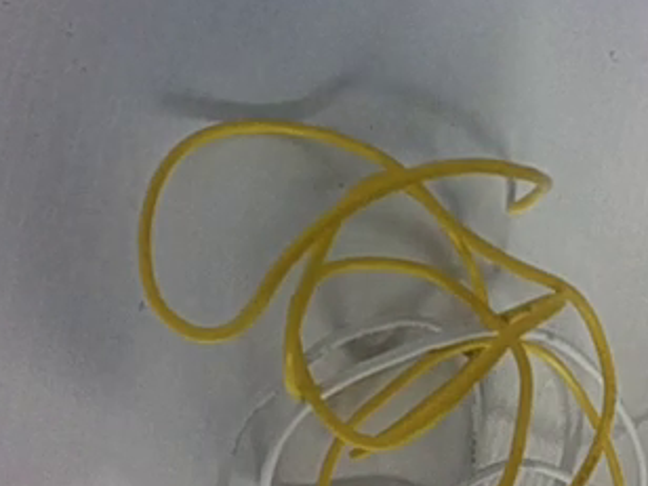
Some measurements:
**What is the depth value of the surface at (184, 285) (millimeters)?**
About 114 millimeters.

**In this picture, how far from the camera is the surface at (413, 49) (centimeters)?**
About 11.8 centimeters.

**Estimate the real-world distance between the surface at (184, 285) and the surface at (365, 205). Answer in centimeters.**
About 3.3 centimeters.

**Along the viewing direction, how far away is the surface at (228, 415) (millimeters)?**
About 119 millimeters.

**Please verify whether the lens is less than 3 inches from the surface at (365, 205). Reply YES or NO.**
NO.

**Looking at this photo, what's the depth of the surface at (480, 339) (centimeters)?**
About 12.8 centimeters.

